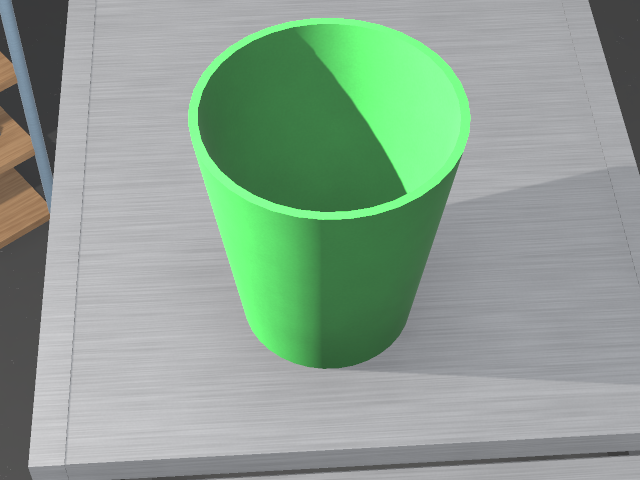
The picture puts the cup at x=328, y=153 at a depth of 48.1 cm.
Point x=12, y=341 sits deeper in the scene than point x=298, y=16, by 167.0 cm.
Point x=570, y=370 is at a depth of 47.4 cm.
